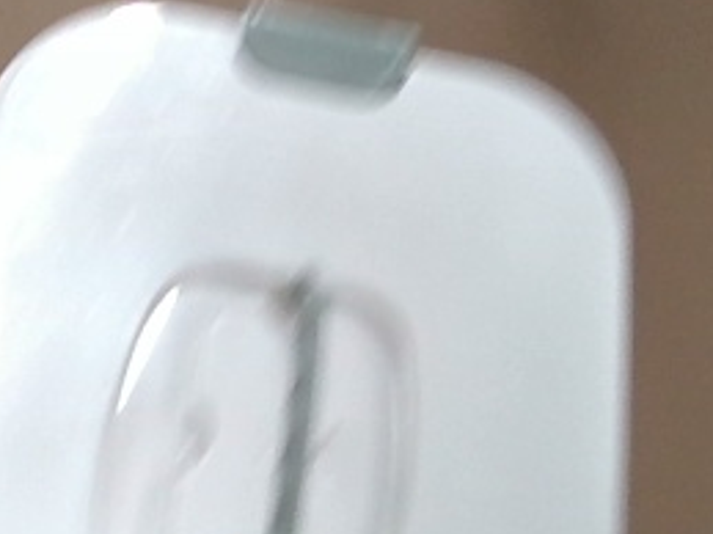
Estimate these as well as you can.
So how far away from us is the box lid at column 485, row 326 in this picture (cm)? Estimated at 37.8 centimeters.
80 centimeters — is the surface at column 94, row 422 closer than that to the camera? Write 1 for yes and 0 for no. 1
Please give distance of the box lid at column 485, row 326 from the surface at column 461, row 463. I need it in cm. That's roughly 4.9 centimeters.
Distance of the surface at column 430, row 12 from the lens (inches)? Roughly 24.1 inches from the viewpoint.
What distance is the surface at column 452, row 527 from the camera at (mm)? It's 350 millimeters away.
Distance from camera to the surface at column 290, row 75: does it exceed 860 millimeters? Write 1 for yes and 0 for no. 0
